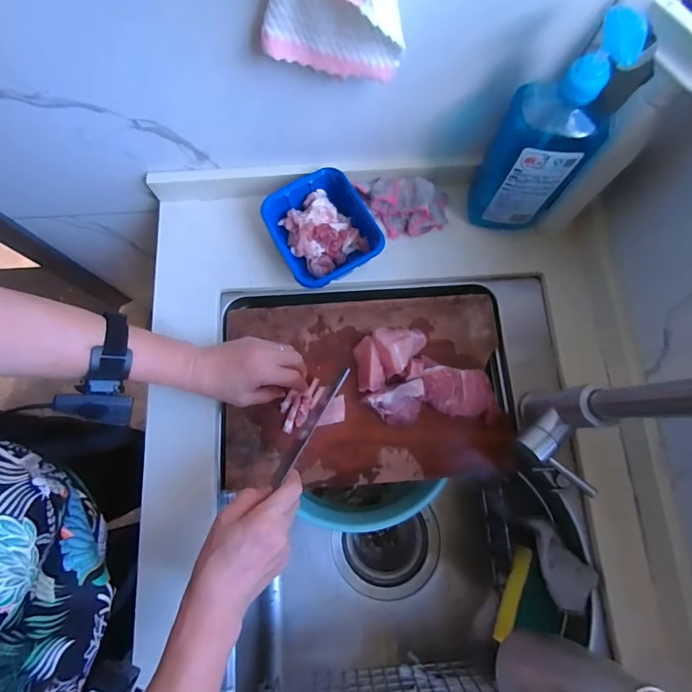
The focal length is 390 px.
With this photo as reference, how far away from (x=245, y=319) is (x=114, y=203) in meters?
0.287

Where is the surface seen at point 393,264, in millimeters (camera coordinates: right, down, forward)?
(66, -114, 546)

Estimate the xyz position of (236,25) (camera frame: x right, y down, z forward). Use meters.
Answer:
(-0.101, -0.295, 0.354)

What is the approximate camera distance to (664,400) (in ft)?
1.003

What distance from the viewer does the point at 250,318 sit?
1.776 ft

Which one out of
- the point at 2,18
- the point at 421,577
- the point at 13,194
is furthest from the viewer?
the point at 421,577

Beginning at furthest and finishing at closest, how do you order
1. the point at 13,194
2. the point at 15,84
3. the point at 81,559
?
the point at 13,194, the point at 15,84, the point at 81,559

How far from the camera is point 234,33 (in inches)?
14.21

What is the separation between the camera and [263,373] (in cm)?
44.3

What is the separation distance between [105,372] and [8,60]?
0.316m

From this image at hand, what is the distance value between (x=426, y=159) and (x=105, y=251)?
587 millimetres

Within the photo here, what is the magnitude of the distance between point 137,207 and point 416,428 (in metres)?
0.535

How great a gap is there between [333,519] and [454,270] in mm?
394

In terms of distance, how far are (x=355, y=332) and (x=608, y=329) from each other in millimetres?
319

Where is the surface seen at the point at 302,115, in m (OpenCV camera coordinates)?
(-0.052, -0.273, 0.459)

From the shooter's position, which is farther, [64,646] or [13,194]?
[13,194]

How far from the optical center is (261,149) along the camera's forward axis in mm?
506

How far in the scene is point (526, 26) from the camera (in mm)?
372

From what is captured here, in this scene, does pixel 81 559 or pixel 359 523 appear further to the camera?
pixel 359 523

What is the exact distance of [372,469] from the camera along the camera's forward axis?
49.8 cm

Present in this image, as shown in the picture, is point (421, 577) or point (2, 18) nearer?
point (2, 18)

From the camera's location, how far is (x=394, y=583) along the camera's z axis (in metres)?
0.660

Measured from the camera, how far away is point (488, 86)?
0.429 m
